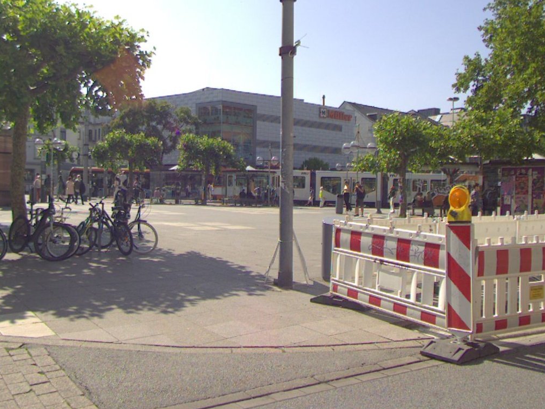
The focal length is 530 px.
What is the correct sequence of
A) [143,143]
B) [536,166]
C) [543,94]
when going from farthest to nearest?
[143,143] > [543,94] > [536,166]

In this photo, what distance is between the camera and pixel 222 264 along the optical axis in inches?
382

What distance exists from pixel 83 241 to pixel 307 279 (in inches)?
221

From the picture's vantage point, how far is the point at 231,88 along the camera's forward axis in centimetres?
7555

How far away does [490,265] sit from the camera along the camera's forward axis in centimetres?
583

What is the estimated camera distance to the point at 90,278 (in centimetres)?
788

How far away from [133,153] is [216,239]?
102 ft

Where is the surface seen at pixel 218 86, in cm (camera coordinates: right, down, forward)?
(-777, -1595, 7426)

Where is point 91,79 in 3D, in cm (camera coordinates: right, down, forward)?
(-358, -237, 1010)

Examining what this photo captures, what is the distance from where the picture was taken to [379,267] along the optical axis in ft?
26.7

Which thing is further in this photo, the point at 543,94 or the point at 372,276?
the point at 543,94

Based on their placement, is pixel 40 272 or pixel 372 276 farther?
pixel 40 272

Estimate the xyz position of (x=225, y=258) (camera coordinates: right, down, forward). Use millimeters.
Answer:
(-915, 995, 10249)

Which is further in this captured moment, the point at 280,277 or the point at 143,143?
the point at 143,143

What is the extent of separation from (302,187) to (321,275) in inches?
1726

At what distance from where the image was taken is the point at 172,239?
41.1 ft

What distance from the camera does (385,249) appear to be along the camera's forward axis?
263 inches

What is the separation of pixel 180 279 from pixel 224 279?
690mm

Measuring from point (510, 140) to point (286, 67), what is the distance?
18629mm

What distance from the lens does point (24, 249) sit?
406 inches

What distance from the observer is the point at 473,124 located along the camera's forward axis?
75.9 feet

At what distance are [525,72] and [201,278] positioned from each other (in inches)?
1092

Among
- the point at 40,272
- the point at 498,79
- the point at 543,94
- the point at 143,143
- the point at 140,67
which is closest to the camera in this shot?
the point at 40,272
